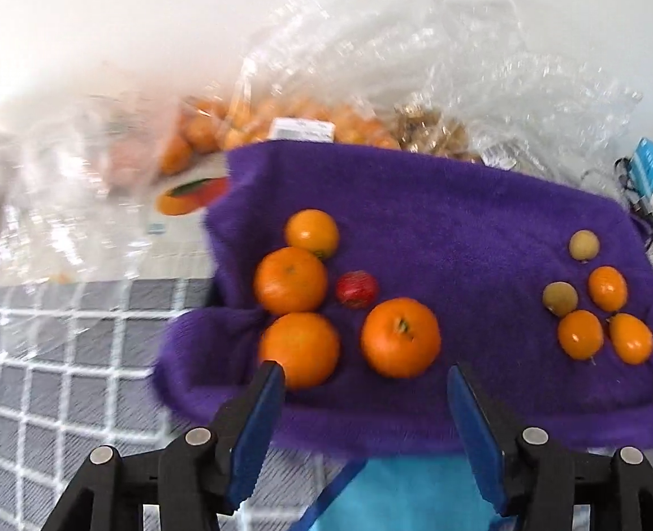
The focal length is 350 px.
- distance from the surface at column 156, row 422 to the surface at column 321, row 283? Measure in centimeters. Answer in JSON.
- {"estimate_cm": 12.4}
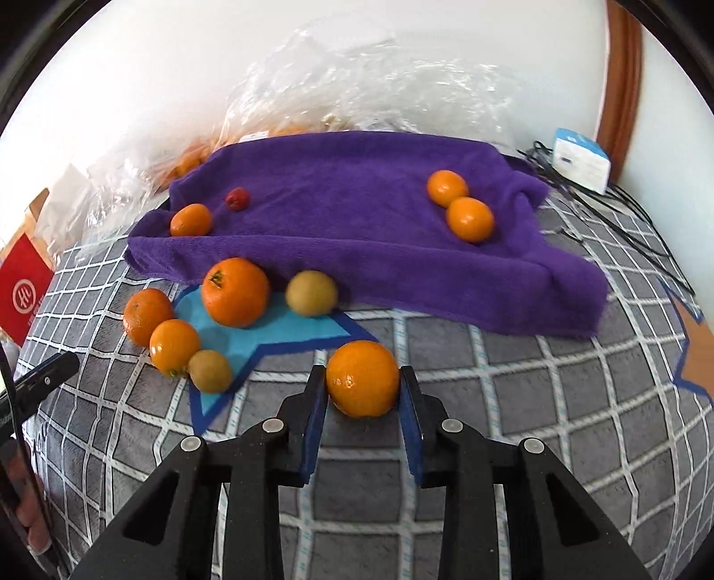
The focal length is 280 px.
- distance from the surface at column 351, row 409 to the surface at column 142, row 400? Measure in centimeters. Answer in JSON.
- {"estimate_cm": 13.4}
